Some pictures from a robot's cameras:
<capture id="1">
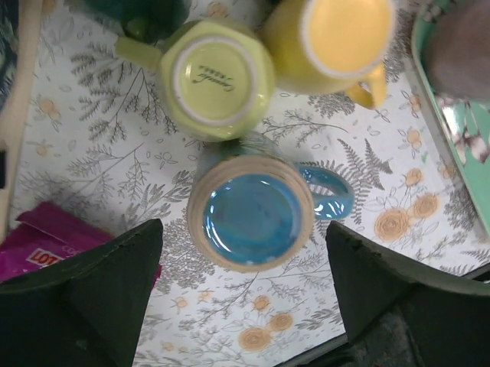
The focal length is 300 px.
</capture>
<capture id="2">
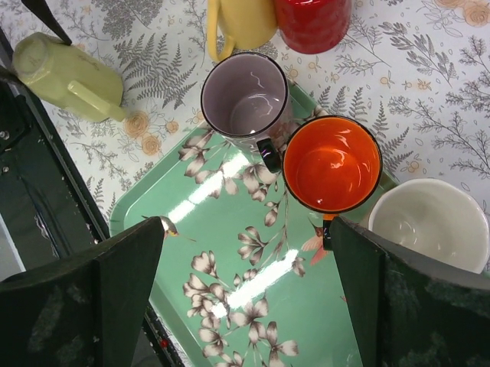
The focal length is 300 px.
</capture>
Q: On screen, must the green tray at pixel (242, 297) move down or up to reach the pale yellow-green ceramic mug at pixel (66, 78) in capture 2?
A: up
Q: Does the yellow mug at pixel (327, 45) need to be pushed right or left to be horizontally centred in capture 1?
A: left
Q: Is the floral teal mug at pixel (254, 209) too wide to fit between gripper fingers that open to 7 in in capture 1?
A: nope
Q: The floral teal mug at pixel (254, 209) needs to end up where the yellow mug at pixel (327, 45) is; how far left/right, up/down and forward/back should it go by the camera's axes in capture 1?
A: right by 1.6 in, up by 3.8 in, back by 0.6 in
